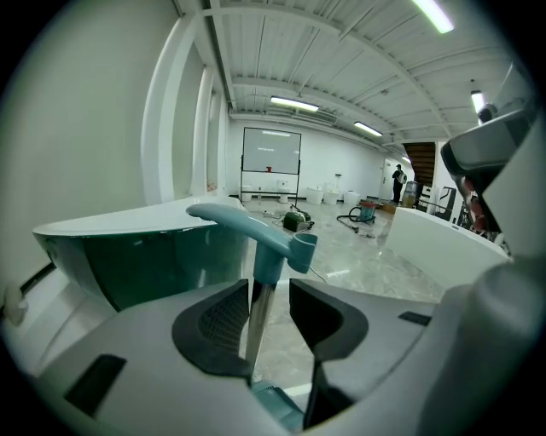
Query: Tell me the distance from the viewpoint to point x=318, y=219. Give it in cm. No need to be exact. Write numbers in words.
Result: two hundred sixty-three centimetres
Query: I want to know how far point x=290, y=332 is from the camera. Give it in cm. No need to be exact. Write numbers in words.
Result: fifty-seven centimetres
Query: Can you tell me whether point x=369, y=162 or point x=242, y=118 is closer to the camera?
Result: point x=242, y=118
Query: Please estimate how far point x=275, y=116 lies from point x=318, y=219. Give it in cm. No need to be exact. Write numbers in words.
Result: three hundred twenty-four centimetres
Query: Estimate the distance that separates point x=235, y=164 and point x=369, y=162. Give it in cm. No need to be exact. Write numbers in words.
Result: five hundred forty-five centimetres
